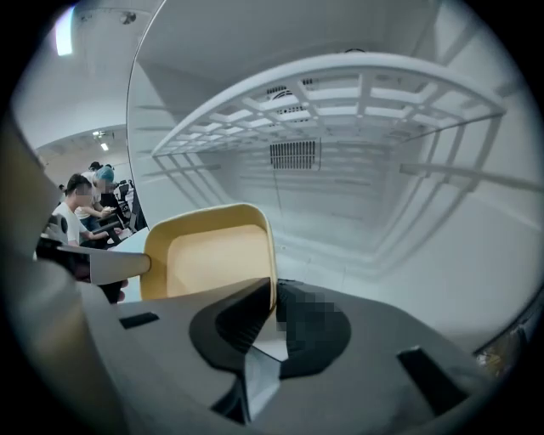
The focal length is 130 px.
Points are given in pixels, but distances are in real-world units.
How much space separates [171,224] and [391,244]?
1.146 ft

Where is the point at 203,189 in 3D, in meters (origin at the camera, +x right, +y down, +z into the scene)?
(-0.155, -0.058, 0.263)

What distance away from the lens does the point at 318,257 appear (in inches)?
10.13

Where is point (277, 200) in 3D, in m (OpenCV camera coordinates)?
(0.009, -0.032, 0.272)

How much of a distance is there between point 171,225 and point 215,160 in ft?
0.632

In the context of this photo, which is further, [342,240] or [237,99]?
[342,240]

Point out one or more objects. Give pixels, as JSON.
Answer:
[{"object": "container", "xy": [212, 254]}]

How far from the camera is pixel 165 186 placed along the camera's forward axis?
0.627ft

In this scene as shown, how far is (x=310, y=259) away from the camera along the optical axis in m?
0.261

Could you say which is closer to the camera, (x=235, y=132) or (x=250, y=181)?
(x=235, y=132)

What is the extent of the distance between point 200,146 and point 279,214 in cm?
20.4

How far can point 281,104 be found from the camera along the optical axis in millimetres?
72

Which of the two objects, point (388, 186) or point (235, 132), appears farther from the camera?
point (388, 186)

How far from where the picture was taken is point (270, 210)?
0.290m

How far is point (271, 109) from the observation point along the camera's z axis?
0.077m

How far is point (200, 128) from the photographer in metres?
0.105

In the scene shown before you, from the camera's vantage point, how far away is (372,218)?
0.186 meters

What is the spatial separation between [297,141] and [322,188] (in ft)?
0.304
